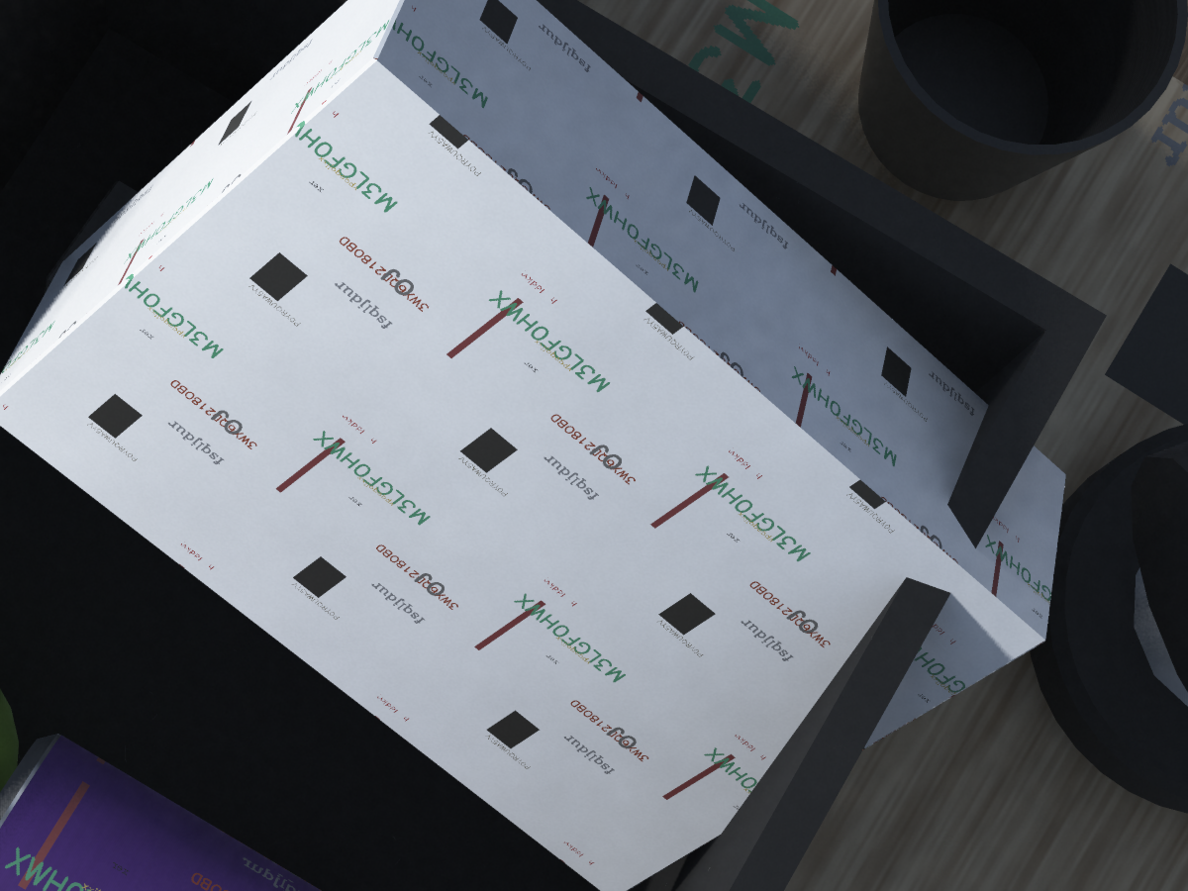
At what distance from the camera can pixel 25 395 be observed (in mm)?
755

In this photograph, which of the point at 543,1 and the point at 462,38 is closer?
the point at 462,38

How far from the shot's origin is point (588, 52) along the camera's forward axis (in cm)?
73.2

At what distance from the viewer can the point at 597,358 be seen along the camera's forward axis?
2.337ft

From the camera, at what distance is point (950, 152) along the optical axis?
914 millimetres

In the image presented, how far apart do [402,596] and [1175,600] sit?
21.6 centimetres

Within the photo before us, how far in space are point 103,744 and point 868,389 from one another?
298mm

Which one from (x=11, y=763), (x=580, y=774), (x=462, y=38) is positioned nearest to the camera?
(x=462, y=38)

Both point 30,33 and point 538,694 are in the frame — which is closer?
point 538,694

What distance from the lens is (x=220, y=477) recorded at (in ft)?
2.493

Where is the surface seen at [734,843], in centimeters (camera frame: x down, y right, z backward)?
(9.9, 3.5, -76.4)

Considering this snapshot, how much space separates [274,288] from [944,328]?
180 millimetres

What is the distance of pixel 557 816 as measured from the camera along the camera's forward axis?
32.05 inches

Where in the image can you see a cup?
[1008, 84]

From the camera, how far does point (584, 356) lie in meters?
0.713

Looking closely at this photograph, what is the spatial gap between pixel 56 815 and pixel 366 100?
22.7cm

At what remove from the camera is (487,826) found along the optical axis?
0.931m

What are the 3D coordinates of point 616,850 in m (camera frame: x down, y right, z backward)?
(0.107, 0.006, -0.818)
